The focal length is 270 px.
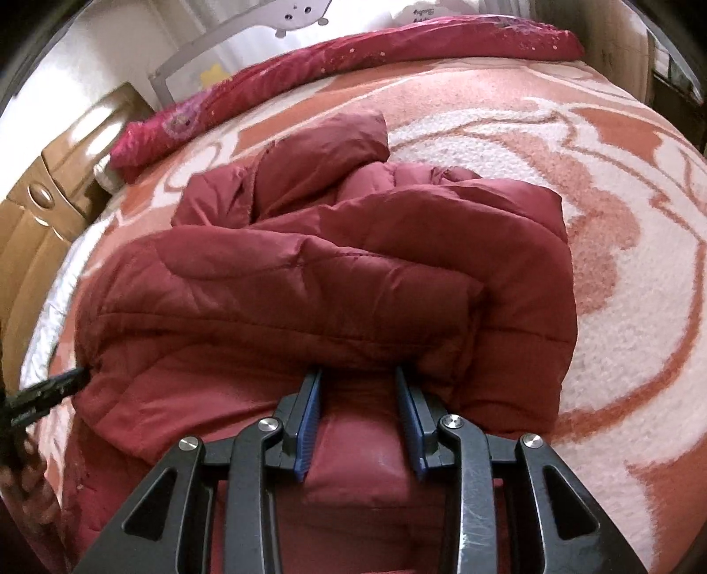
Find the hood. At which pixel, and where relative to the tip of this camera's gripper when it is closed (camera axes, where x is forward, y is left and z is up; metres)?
(322, 155), offset (0.066, 0.030, 0.155)

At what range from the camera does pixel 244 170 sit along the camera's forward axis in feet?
0.83

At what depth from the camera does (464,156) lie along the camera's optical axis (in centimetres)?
22.2

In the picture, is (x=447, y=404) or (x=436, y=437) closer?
(x=436, y=437)

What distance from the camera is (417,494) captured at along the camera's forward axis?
69 millimetres

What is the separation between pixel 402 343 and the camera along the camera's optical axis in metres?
0.10

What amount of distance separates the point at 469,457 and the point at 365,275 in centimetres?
7.1

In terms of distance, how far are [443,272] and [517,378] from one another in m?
0.05

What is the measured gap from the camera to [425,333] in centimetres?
9.7

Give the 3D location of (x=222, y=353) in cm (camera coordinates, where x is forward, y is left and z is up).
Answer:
(11.6, 6.4, -2.4)

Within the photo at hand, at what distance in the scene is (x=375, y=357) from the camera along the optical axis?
106mm

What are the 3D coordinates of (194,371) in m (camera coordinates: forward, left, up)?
(0.114, 0.081, -0.034)

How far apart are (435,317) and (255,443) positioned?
2.85 inches

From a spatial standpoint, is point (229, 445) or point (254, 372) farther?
point (254, 372)

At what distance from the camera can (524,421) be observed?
0.08m

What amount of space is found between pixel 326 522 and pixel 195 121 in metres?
1.02

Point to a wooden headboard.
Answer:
(49, 211)

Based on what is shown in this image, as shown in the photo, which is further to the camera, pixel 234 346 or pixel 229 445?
pixel 234 346

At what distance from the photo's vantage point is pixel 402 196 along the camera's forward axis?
102mm
